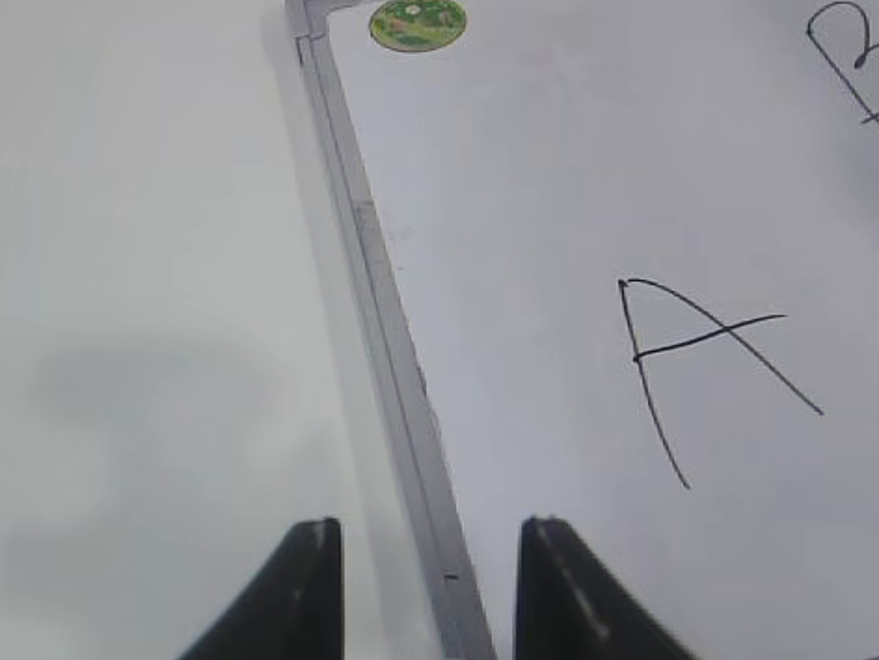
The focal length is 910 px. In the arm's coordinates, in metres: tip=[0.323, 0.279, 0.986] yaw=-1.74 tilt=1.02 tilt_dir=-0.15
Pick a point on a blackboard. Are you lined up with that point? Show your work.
Blackboard: at (395, 327)
Going straight down, the gripper lands: below the picture
Error right in the picture ~ -0.018 m
Error up in the picture ~ 0.217 m
Picture right, in the arm's axes = (cos(yaw), sin(yaw)) = (cos(-1.74), sin(-1.74)) = (-0.168, -0.986)
Picture up, in the arm's axes = (-sin(yaw), cos(yaw)) = (0.986, -0.168)
Move = error right * picture right + error up * picture up = -0.018 * (-0.168, -0.986) + 0.217 * (0.986, -0.168) = (0.217, -0.019) m
New position = tip + move = (0.323, 0.279) + (0.217, -0.019) = (0.540, 0.260) m
Distance to move = sqrt(0.217**2 + (-0.019)**2) = 0.218 m
Lined up (within 0.02 m)? 0.218 >= 0.02, so no
